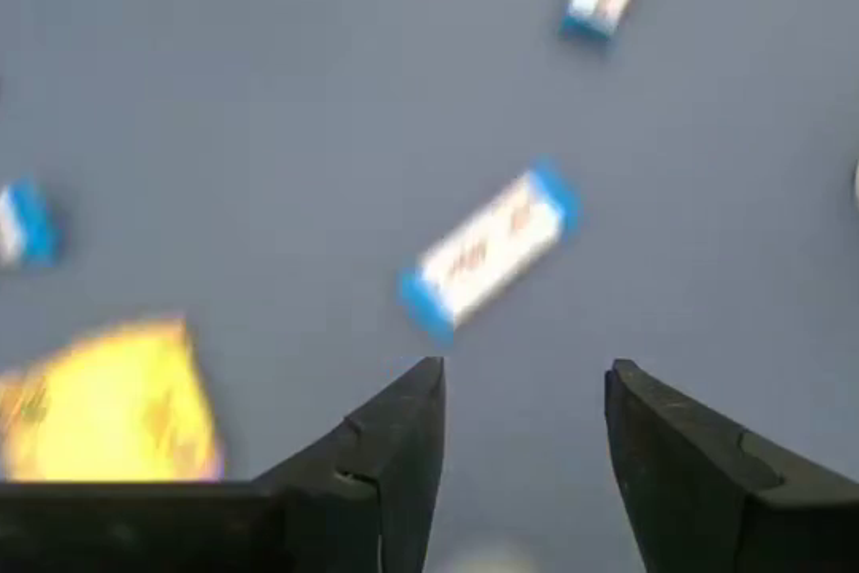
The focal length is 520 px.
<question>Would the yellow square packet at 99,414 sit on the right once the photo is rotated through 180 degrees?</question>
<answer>Yes</answer>
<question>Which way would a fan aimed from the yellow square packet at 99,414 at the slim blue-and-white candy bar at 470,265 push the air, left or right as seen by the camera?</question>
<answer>Right</answer>
